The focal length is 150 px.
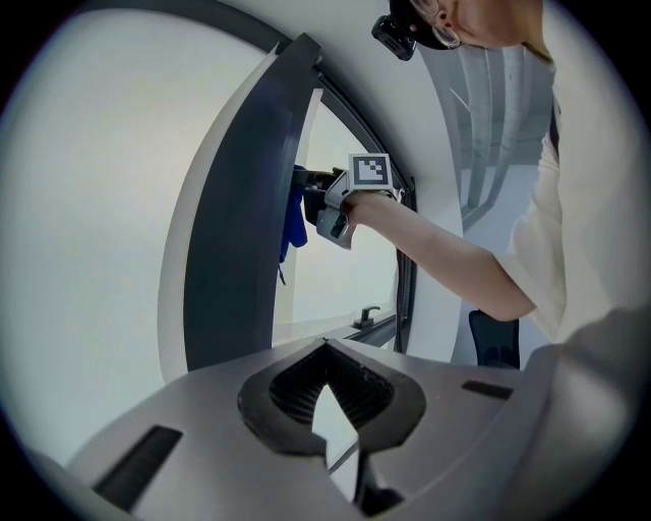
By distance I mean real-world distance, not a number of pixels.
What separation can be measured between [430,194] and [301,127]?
2.940ft

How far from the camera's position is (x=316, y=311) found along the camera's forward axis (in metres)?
0.389

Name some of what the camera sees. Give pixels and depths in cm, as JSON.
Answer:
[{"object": "cloth", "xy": [294, 220], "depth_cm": 26.8}]

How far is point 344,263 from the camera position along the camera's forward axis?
1.549ft

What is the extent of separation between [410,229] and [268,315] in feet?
0.762

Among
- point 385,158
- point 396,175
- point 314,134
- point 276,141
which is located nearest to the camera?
point 276,141

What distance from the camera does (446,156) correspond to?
605 millimetres

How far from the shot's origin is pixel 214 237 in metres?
0.131

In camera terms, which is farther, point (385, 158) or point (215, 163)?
point (385, 158)

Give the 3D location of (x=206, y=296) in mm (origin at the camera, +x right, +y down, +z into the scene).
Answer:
(-116, 34, 126)

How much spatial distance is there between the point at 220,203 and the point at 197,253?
5.5 cm

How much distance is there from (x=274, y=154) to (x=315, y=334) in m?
0.400

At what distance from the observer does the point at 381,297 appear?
2.303ft

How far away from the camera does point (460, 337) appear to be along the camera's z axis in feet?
3.799

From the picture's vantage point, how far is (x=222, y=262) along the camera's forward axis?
139 millimetres

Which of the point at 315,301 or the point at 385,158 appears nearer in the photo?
the point at 385,158

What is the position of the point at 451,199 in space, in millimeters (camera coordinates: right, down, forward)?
(726, -361, 709)

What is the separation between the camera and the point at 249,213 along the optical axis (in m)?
0.160
